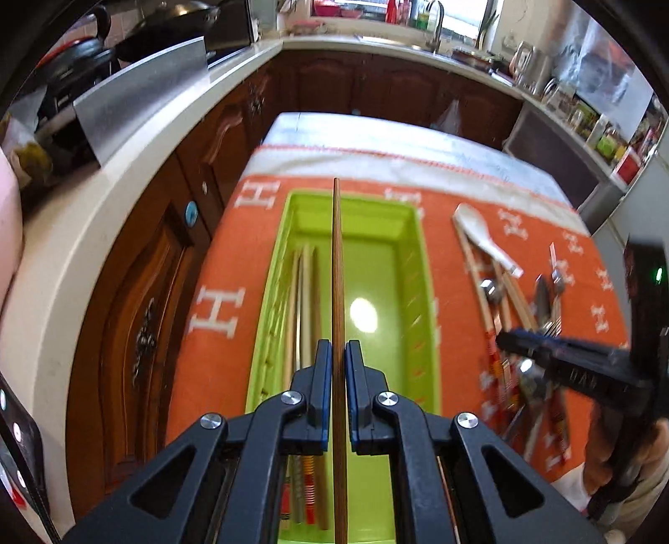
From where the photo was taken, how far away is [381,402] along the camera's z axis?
78mm

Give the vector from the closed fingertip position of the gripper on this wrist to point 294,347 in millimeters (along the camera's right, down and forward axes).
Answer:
(-29, 13, 60)

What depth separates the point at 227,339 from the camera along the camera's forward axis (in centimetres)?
19.4

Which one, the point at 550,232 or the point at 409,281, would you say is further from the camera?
the point at 550,232

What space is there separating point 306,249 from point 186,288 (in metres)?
0.244

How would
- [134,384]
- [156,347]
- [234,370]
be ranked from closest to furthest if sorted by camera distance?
[234,370]
[134,384]
[156,347]

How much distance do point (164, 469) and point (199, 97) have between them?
409 mm

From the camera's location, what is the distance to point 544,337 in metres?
0.146

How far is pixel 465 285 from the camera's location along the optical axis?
239 mm

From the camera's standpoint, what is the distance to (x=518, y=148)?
831 mm

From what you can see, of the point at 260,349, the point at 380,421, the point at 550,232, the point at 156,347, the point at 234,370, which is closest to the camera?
the point at 380,421

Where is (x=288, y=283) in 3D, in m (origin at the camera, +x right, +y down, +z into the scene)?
(-0.038, 0.000, 0.216)

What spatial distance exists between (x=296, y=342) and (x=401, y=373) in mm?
86

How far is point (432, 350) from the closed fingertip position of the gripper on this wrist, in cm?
7.1

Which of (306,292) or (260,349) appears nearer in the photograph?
(260,349)

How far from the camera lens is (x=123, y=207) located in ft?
0.568

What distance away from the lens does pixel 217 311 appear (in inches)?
8.07

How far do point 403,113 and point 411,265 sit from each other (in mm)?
1034

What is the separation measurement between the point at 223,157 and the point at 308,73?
2.193ft

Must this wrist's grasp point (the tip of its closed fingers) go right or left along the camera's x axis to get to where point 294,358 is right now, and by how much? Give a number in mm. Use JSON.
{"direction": "left", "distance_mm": 29}

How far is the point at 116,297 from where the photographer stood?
19.6 cm

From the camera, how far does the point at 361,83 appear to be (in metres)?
0.805

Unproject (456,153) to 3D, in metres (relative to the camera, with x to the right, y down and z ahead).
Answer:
(0.225, -0.238, 0.386)

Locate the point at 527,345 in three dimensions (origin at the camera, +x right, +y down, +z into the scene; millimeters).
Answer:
(150, 47, 153)

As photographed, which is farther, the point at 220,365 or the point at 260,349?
the point at 220,365

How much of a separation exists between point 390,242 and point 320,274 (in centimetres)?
8.1

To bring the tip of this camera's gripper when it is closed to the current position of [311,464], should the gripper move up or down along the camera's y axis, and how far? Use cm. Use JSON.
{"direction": "down", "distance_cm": 9.1}
